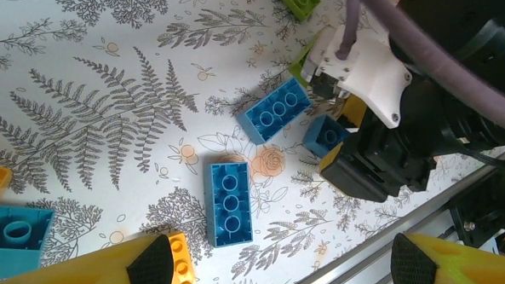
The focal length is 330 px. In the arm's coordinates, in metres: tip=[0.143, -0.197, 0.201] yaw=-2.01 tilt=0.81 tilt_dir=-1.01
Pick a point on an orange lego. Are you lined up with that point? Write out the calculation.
Orange lego: at (180, 269)
Where the gripper would land if lowered straight down: (159, 218)
Offset right in the image: about 0.013 m
Offset up in the image: about -0.035 m
Image right, in the arm's axes = (cos(yaw), sin(yaw)) = (cos(-2.01), sin(-2.01)) = (-0.425, -0.905)
Image up, in the arm's axes = (-sin(yaw), cos(yaw)) = (0.905, -0.425)
Move = offset right * image right + offset up * image up = 0.013 * (-0.425, -0.905) + (-0.035) * (0.905, -0.425) = (-0.037, 0.003) m
New position = tip + move = (0.143, -0.197) + (-0.037, 0.003) = (0.106, -0.194) m
Length of the move = sqrt((-0.037)^2 + 0.003^2) = 0.037 m
Lined up (within 0.02 m)? 0.037 >= 0.02, so no
